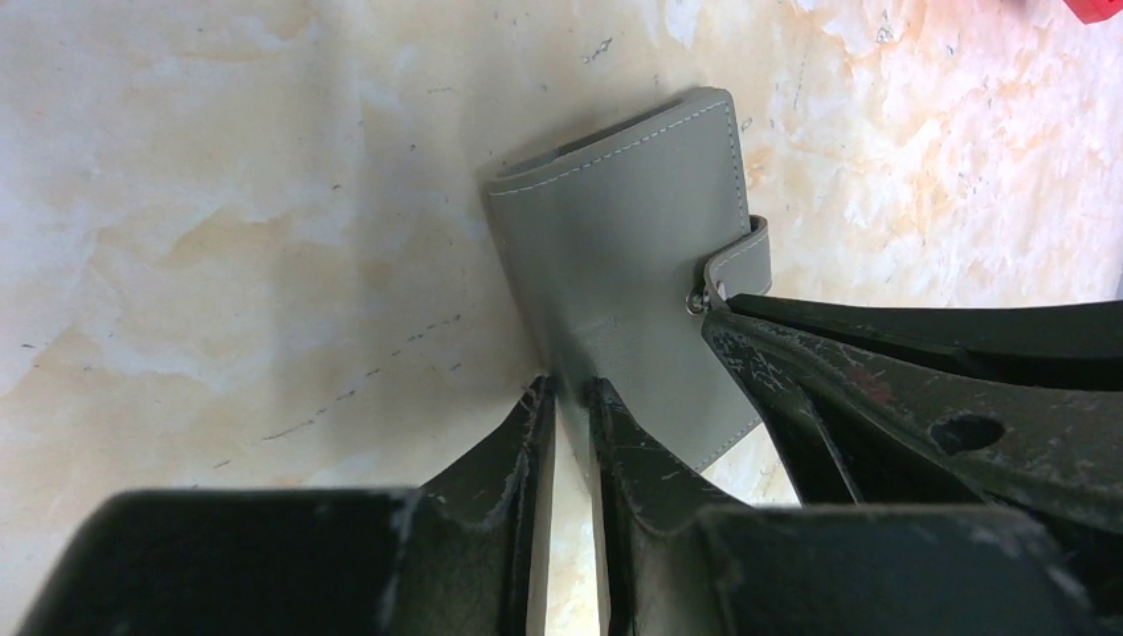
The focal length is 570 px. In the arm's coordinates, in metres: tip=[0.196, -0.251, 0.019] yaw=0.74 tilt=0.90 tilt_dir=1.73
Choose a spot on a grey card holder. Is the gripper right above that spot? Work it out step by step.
Grey card holder: at (629, 237)
Going straight down, the gripper lands at: (568, 391)
Offset right in the image ≈ 0.014 m
Offset up in the image ≈ 0.040 m
Image right, in the arm's axes = (cos(yaw), sin(yaw)) = (cos(0.74), sin(0.74)) = (0.738, 0.674)
Image up, in the arm's axes = (-sin(yaw), cos(yaw)) = (-0.674, 0.738)
Move = offset right × image right + offset up × image up = 0.014 × (0.738, 0.674) + 0.040 × (-0.674, 0.738) = (-0.017, 0.039) m
Goal = tip + move = (0.196, -0.251) + (-0.017, 0.039) = (0.179, -0.212) m
Length of the move = √((-0.017)² + 0.039²) = 0.043 m
Lined up (within 0.02 m)? 0.043 ≥ 0.02, so no
